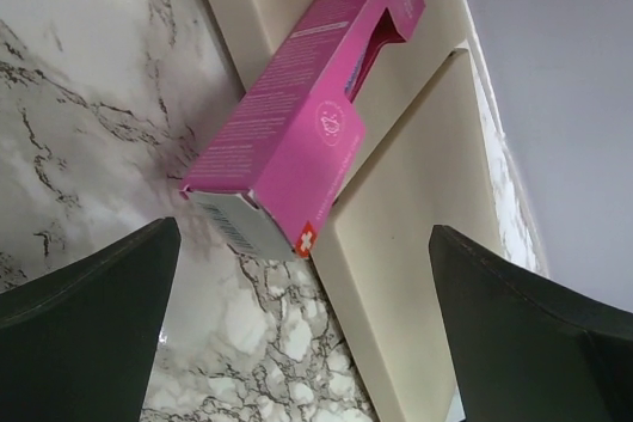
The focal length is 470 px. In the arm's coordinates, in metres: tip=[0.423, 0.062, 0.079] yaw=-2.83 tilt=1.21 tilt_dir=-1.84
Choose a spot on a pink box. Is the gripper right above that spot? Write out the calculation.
Pink box: pixel (268, 178)
Spot straight below the gripper: (300, 236)
Gap right in the image ≈ -0.016 m
Gap up in the image ≈ 0.018 m
Image right, in the arm's axes = (cos(yaw), sin(yaw)) = (cos(-2.83), sin(-2.83)) = (-0.952, -0.307)
Image up, in the arm's axes = (-sin(yaw), cos(yaw)) = (0.307, -0.952)
Move = gap right × image right + gap up × image up = -0.016 × (-0.952, -0.307) + 0.018 × (0.307, -0.952) = (0.021, -0.012) m
Target = tip + move = (0.423, 0.062) + (0.021, -0.012) = (0.444, 0.050) m
Distance to move = √(0.021² + (-0.012)²) = 0.024 m
Lined up (within 0.02 m)? 0.024 ≥ 0.02, so no
